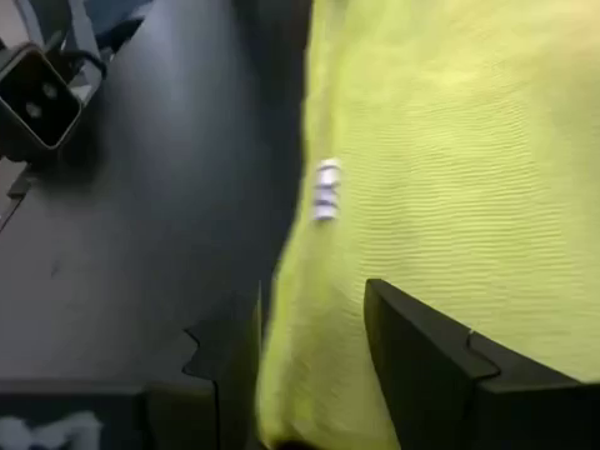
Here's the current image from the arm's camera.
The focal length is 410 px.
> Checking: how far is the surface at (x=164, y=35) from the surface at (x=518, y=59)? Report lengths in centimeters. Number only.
23.4
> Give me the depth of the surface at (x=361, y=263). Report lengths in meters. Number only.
0.121
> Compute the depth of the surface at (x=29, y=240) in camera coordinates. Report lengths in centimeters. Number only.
17.7
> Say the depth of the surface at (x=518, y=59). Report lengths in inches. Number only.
6.4
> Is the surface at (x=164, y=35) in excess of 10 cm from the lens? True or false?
true
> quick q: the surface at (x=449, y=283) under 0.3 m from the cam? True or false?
true
